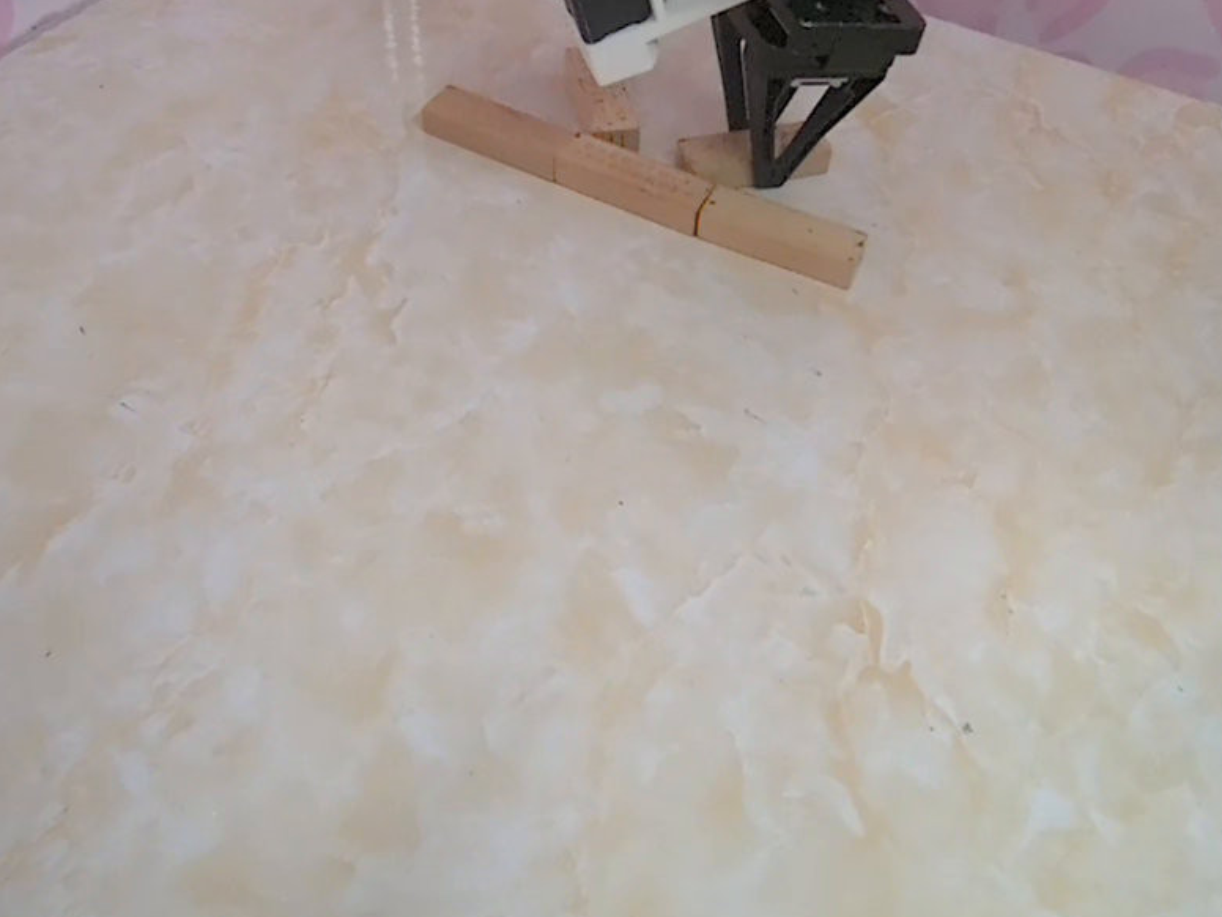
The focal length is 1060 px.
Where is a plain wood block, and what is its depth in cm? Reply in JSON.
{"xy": [463, 117], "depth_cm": 52.3}
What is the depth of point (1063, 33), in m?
0.696
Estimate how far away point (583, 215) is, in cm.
50.4
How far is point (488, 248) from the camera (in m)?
0.482
